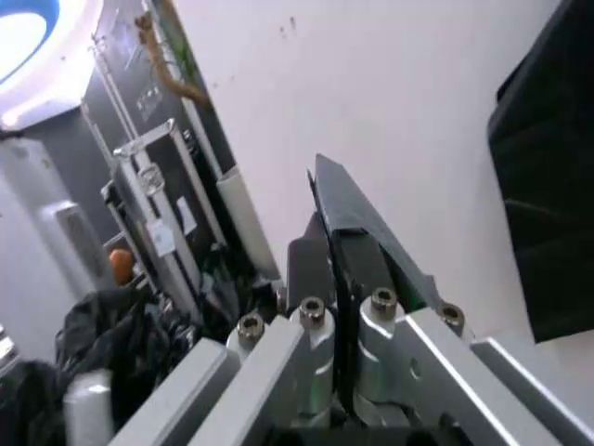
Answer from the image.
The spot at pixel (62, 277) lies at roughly fifty-two inches from the camera.
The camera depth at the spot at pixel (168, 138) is forty-six inches.
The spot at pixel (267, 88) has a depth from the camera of twenty-six inches.
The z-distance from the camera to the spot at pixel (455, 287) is twenty-one inches.
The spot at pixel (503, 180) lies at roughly fifteen inches from the camera.
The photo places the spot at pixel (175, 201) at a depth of forty-six inches.
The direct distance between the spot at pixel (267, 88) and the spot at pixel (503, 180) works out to eighteen inches.
